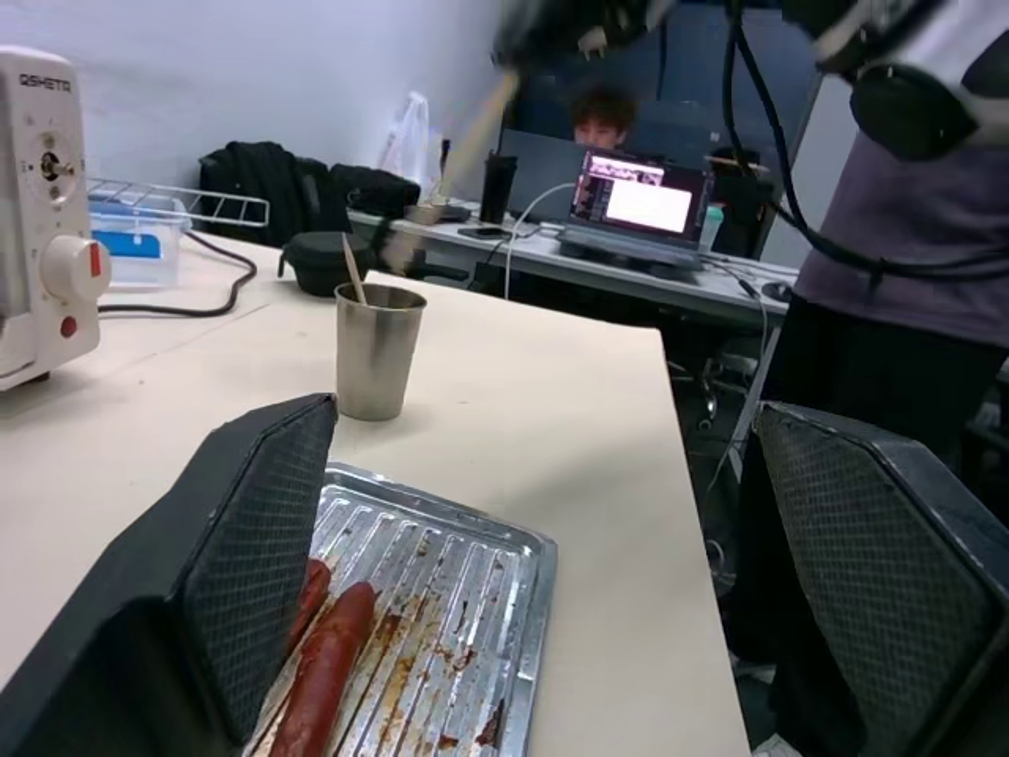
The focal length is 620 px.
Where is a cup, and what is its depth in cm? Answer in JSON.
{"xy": [376, 331], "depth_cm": 40.6}
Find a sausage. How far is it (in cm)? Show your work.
Pixel: (338, 637)
Edges: (300, 663), (346, 680)
Span in pixels = √((346 − 300)² + (680 − 663)²) = 49 px
True span ≈ 1.7 cm
Depth = focal length × true span ÷ span in pixels = 620 × 1.7 ÷ 49 = 21.5 cm
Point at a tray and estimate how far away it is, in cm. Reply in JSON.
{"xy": [446, 671], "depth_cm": 24.0}
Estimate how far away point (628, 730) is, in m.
0.233
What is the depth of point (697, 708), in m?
0.250
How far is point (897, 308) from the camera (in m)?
0.857
